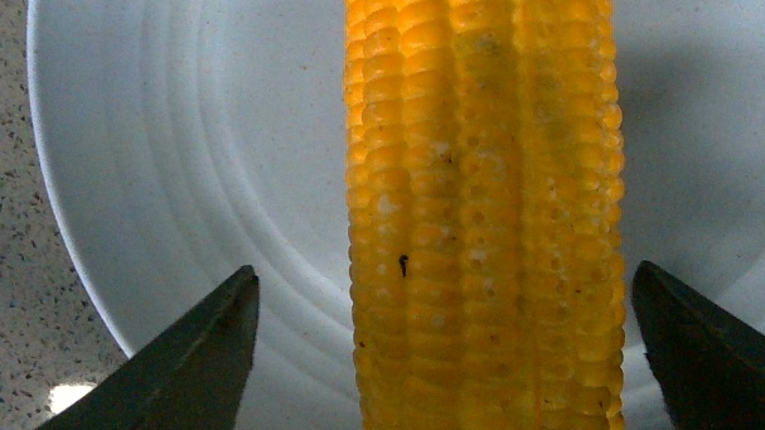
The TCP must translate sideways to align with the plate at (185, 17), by 67 mm to the left.
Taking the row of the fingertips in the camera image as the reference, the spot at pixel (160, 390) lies below it.
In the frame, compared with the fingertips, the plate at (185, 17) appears higher.
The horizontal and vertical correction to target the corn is 4 mm to the right and 33 mm up.
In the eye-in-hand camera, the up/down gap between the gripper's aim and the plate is 36 mm up.
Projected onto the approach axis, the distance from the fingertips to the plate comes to 62 mm.
